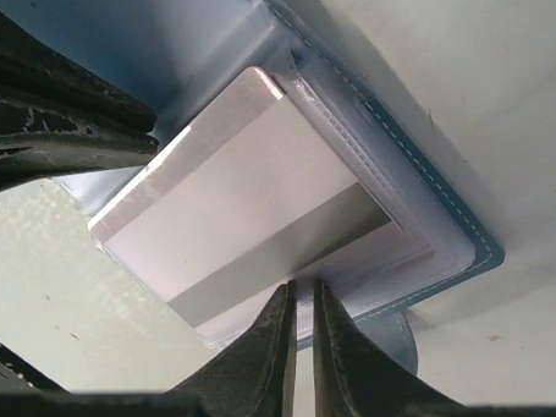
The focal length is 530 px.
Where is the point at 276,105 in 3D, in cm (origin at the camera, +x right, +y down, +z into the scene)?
(0.0, -2.3, 12.2)

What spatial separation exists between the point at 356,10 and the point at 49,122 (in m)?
0.068

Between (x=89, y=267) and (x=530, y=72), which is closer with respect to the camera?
(x=530, y=72)

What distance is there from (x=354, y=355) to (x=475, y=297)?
7.8 centimetres

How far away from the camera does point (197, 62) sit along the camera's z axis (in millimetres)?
131

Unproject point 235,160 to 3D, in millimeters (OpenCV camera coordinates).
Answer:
(-11, -12, 134)

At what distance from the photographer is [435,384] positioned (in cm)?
18.3

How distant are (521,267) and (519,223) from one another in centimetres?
1.5

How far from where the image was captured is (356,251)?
0.136 m

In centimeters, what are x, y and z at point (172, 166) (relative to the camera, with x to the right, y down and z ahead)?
(-2.8, -1.1, 14.2)

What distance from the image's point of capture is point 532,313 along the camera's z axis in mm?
150

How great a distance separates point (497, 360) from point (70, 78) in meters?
0.148

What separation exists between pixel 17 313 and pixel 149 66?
16.8 cm

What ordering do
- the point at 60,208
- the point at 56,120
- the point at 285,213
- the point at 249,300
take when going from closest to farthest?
the point at 56,120, the point at 285,213, the point at 249,300, the point at 60,208

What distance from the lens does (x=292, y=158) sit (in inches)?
5.03

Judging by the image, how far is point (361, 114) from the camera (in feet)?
0.408

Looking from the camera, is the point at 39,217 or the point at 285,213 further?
the point at 39,217

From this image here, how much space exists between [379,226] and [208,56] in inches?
2.29

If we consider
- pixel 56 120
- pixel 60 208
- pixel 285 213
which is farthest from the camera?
pixel 60 208

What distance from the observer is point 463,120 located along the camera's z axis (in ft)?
0.402

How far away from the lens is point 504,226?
13.6 centimetres

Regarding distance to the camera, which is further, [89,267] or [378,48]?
[89,267]

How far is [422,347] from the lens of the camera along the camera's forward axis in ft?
0.570
